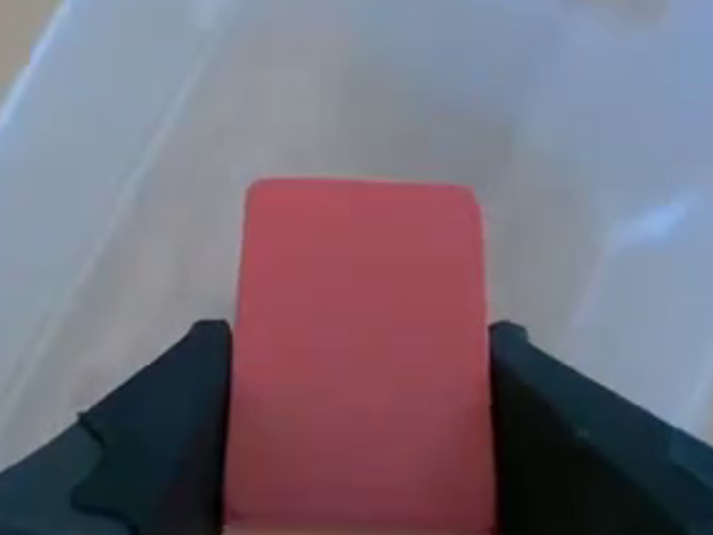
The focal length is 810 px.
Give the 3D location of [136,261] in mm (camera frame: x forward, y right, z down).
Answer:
(203, -57, -2)

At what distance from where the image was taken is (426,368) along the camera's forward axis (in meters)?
0.095

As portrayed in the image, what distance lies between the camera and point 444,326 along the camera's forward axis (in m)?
0.097

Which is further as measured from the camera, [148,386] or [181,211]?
[181,211]

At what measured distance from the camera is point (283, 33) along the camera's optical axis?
0.215 metres

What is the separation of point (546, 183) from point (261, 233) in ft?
0.456

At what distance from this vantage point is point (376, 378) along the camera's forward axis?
0.309 feet

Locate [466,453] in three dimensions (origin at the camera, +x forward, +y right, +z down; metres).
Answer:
(0.093, 0.012, 0.021)

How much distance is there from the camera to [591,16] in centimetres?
22.8

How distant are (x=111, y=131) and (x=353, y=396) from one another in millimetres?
138

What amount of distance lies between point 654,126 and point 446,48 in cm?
6.0

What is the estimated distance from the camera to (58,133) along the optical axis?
20.3 centimetres

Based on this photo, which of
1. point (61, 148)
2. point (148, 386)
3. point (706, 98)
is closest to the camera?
point (148, 386)

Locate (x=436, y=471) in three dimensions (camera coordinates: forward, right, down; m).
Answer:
(0.092, 0.009, 0.022)

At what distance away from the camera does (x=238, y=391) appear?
92 mm

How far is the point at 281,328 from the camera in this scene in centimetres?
9.5

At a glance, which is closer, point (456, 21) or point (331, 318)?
point (331, 318)

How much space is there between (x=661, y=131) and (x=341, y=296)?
6.33 inches

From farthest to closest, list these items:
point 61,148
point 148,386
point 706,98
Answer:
1. point 706,98
2. point 61,148
3. point 148,386

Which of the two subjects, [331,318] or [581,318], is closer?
[331,318]

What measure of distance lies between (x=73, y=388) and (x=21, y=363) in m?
0.014

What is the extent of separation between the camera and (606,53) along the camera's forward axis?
228 millimetres

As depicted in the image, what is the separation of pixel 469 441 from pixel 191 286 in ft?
0.411
